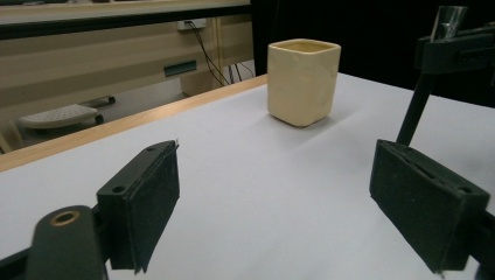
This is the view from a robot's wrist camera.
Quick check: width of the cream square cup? 9.6 cm
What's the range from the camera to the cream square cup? 33.2 cm
